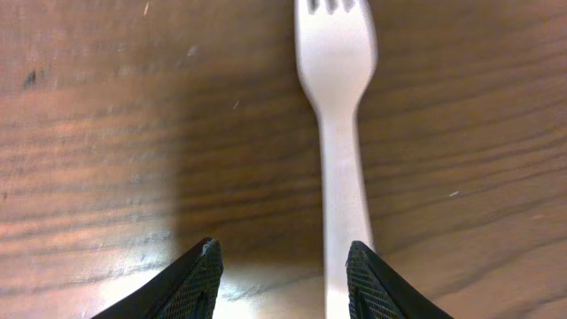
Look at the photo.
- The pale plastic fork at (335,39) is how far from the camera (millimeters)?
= 99
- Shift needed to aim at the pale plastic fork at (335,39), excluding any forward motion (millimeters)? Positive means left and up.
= [-19, 67]
